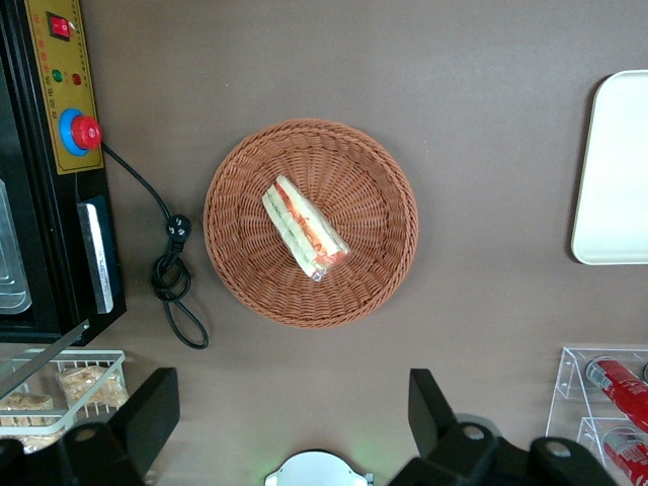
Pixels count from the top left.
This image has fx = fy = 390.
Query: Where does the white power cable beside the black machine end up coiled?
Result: The cable is black, not white, and it is bundled on the surface to the right of the machine.
Query: i need the depth for point (213,208)
Give it in m.
Result: 0.533
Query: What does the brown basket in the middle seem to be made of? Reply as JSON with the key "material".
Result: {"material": "woven wicker"}
Query: Given point (422,205) and the sandwich at (304,228), return the one closer to the camera.
Result: sandwich at (304,228)
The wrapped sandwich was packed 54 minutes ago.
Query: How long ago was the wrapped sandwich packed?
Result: The wrapped sandwich was packed 54 minutes ago.
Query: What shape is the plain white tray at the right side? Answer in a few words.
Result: Rectangle with rounded corners
Query: I want to know how far the basket at (384,259) is from the camera. Give it in m.
Result: 0.575
Query: how far away is point (370,61) from the camera in this shot
Give it in m.
Result: 0.523
